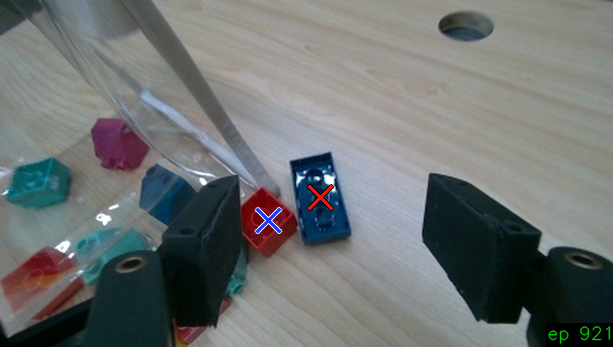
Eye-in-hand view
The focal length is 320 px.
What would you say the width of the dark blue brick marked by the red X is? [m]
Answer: 0.031
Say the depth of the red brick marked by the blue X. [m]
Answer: 0.198
